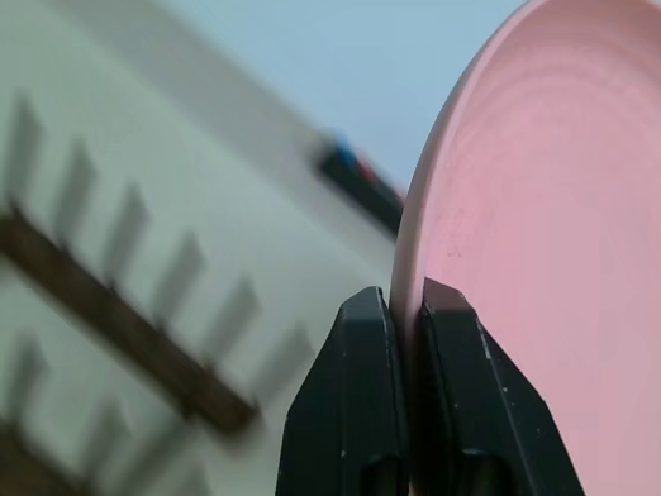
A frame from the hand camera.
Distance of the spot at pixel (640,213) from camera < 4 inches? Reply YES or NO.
NO
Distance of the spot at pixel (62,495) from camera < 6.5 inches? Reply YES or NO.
NO
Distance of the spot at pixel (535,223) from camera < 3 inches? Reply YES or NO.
NO
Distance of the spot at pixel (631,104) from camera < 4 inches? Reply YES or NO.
NO
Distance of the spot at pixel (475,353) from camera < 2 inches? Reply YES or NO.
NO
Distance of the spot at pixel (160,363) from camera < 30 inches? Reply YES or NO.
YES
